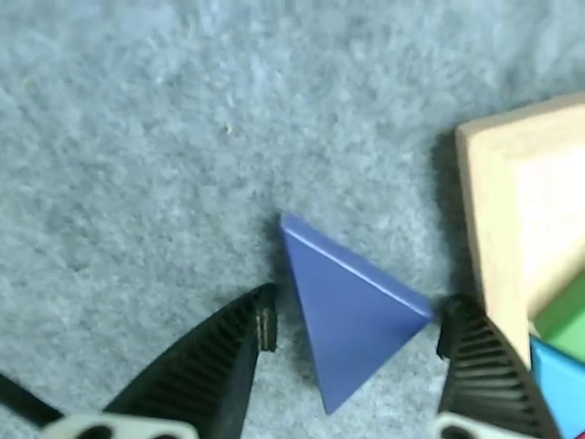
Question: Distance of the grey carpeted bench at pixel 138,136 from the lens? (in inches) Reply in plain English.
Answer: 3.8 in from the camera.

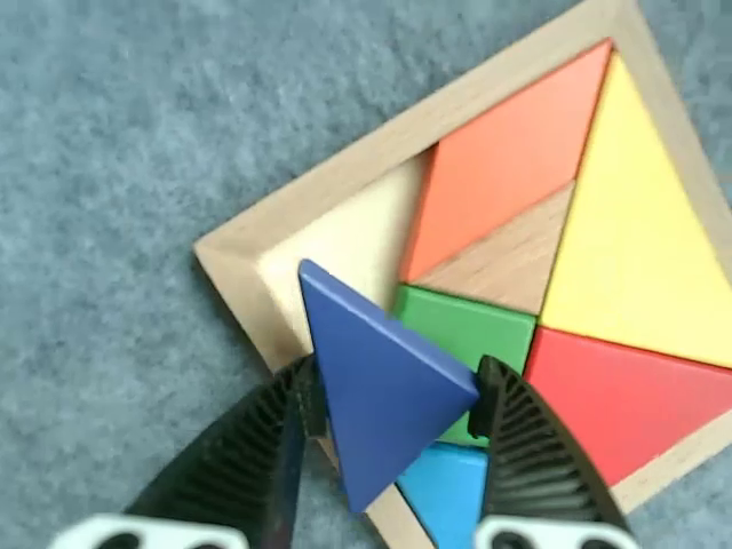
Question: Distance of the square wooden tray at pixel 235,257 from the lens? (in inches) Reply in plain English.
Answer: 4.8 in from the camera.

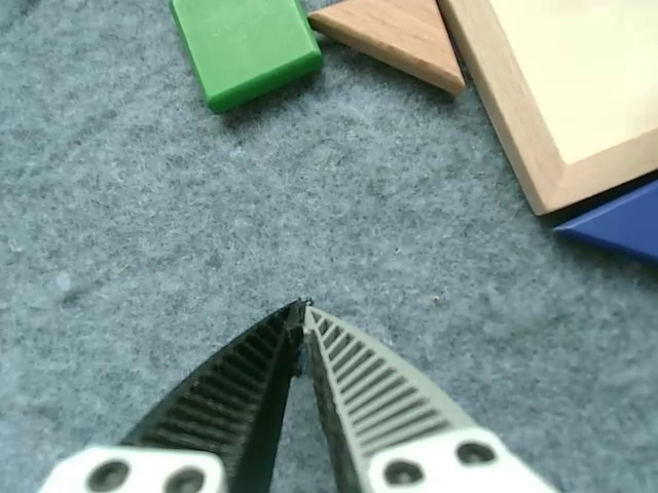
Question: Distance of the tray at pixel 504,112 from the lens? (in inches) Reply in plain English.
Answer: 4.8 in from the camera.

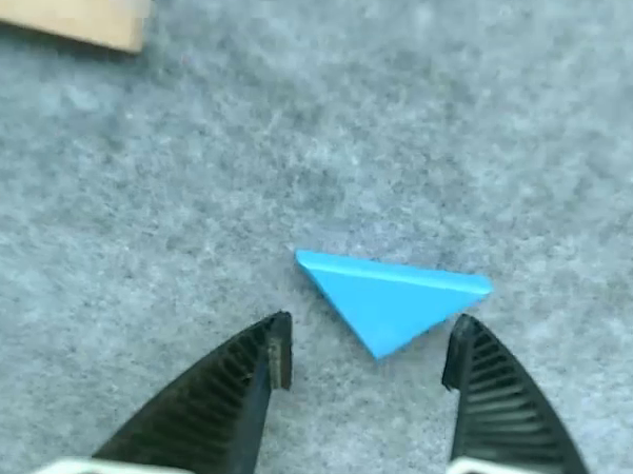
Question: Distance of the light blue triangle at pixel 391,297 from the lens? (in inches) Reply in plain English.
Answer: 4.4 in from the camera.

